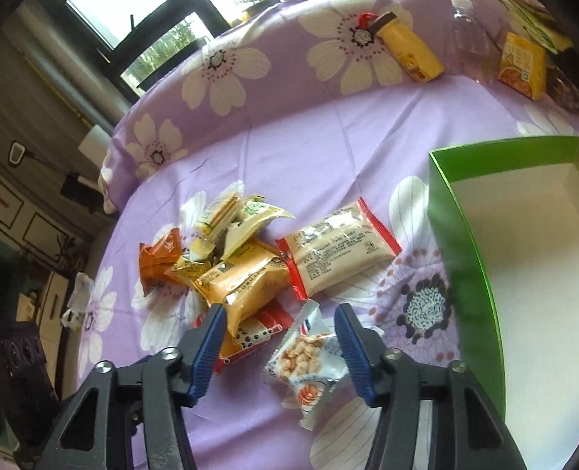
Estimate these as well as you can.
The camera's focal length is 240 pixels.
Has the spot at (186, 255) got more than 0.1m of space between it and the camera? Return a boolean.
true
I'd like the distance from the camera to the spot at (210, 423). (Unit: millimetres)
162mm
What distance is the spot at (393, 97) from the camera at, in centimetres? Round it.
30cm
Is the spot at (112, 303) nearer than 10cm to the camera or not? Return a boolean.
false
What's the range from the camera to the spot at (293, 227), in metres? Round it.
0.25m
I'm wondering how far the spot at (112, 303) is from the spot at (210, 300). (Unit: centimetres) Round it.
31cm
